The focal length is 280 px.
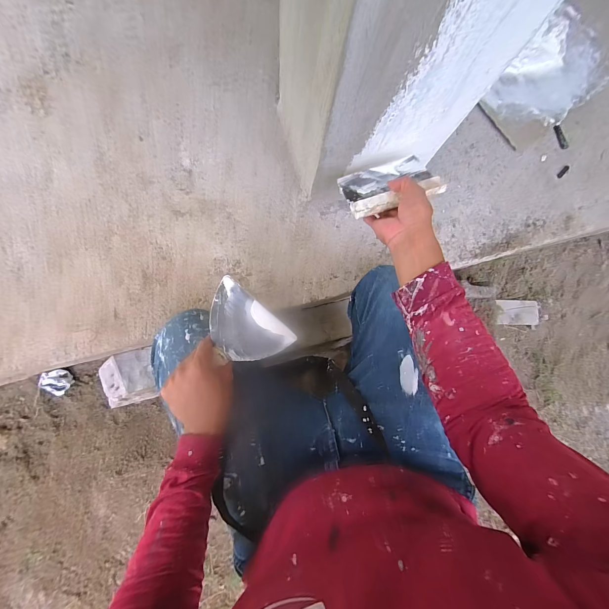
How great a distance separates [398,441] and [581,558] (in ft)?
0.867

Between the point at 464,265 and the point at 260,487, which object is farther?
the point at 464,265

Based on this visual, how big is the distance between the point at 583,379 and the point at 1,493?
1576mm

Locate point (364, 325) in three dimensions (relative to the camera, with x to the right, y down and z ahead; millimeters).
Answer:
(112, 39, 533)

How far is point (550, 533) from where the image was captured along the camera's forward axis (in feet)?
0.720

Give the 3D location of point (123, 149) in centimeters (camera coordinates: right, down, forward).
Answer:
(-39.9, -34.3, 62.7)

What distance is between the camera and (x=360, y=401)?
46.6cm

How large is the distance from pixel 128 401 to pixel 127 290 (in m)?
0.261

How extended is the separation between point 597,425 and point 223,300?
1143 millimetres

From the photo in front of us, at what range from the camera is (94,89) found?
25.06 inches

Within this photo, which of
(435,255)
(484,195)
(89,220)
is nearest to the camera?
(435,255)

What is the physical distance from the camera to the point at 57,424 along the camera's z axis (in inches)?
27.21

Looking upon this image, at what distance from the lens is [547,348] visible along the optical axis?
33.06 inches

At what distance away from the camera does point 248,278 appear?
0.620m

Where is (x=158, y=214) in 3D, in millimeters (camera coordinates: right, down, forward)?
(-317, -196, 618)

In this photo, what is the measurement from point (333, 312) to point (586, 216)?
0.648m

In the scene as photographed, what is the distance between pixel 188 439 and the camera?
392 mm

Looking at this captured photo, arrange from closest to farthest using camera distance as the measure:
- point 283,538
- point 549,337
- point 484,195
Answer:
point 283,538, point 484,195, point 549,337

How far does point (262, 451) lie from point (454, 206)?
66.0 centimetres

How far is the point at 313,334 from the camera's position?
742 millimetres

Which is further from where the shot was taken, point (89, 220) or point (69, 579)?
point (69, 579)

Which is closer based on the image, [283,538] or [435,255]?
[283,538]

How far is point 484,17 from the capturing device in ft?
0.979
